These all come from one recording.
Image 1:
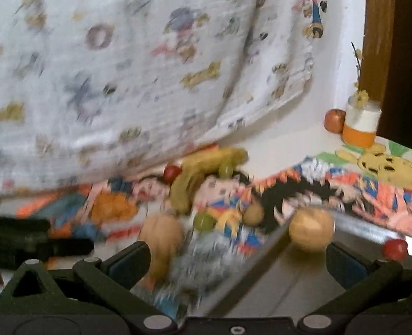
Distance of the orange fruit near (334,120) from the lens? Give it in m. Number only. 0.606
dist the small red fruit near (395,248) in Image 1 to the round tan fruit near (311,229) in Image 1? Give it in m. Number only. 0.111
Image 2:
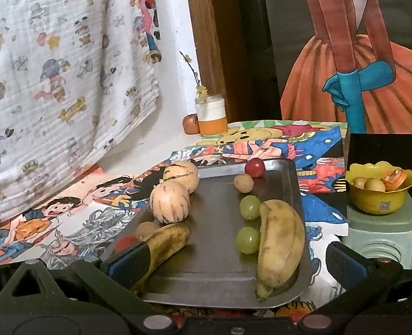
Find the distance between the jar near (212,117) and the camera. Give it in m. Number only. 0.724
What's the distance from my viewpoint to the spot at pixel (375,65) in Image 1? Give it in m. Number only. 0.533
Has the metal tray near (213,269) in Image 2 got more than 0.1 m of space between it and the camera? Yes.
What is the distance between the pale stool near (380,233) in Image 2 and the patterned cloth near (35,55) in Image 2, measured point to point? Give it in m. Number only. 0.921
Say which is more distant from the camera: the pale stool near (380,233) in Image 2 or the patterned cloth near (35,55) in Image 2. pale stool
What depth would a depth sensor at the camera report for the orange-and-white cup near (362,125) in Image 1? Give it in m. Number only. 0.519
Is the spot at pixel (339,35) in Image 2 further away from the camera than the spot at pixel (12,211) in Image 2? Yes.
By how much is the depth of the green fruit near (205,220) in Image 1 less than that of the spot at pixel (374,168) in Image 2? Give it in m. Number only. 0.396
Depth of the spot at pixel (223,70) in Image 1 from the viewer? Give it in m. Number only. 0.431
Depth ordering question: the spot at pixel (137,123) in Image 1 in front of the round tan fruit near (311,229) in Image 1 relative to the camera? No.
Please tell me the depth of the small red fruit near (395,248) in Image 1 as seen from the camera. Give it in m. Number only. 0.250
